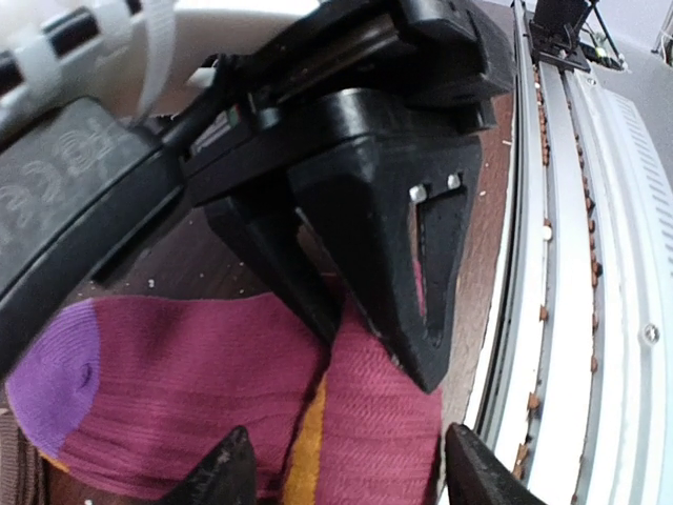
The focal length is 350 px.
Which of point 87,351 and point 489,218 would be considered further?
point 489,218

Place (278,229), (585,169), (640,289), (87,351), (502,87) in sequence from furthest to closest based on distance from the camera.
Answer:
(585,169) → (640,289) → (87,351) → (278,229) → (502,87)

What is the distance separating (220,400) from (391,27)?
12.1 cm

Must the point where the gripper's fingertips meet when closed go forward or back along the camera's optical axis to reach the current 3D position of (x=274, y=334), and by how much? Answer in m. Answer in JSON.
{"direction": "forward", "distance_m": 0.035}

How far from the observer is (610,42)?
0.33 meters

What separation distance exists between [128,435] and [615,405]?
7.79 inches

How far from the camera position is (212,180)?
0.282 ft

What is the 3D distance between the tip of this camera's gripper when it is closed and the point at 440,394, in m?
0.03

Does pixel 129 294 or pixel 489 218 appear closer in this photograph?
pixel 129 294

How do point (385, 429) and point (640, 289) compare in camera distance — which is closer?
point (385, 429)

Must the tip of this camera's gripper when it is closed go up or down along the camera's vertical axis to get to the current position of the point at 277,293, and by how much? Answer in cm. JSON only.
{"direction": "up", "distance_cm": 4.3}

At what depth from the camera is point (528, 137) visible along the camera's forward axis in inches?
8.49

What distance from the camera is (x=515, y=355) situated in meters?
0.14

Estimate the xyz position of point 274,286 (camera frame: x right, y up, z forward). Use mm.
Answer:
(-21, -7, 102)

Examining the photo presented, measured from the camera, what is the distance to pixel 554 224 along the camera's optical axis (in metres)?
0.17

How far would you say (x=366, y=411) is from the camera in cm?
8.6

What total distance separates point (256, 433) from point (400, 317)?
0.07m

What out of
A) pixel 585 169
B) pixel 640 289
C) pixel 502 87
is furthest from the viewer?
pixel 585 169

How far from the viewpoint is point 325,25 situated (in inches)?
2.03

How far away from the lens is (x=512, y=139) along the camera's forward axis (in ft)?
0.70

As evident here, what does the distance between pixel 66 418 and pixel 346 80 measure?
15.2cm

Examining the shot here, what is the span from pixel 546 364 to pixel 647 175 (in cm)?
18.8

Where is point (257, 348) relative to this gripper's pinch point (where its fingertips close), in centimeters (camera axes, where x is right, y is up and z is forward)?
(-3.4, 2.1, 3.2)

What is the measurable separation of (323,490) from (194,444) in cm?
5.2

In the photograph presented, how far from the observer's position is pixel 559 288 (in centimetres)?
15.0

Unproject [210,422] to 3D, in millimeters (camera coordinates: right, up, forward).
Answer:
(-47, -55, 109)

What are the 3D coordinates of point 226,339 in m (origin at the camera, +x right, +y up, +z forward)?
(-0.046, -0.029, 0.129)
